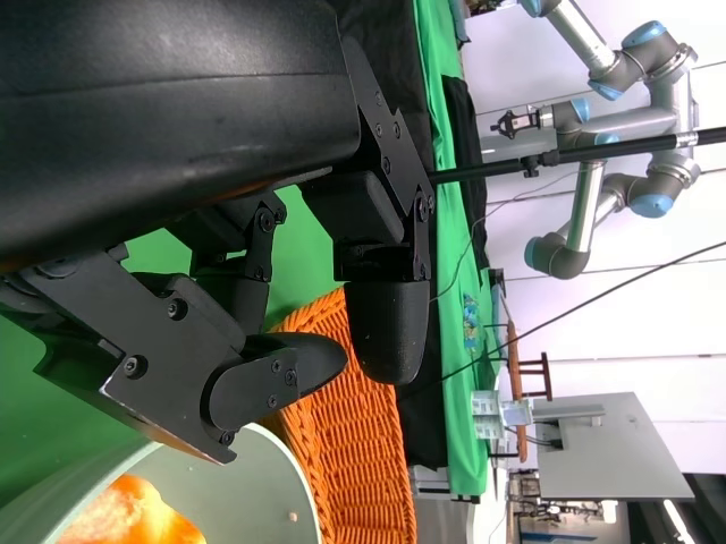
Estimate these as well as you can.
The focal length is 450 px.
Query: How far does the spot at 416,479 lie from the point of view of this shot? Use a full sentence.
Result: The spot at 416,479 is at a depth of 0.97m.
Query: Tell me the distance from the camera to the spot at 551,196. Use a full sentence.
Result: The z-distance from the camera to the spot at 551,196 is 1.82m.
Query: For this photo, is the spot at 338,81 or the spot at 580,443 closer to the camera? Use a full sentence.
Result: The nearer to the camera, of the spot at 338,81 and the spot at 580,443, is the spot at 338,81.
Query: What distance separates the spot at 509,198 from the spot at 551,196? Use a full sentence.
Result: As the crow flies, the spot at 509,198 to the spot at 551,196 is 0.17m.
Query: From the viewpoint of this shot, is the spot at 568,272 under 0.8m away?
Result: no
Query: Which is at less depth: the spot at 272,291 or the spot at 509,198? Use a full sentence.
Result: Checking the spot at 272,291 against the spot at 509,198, the one with less depth is the spot at 272,291.
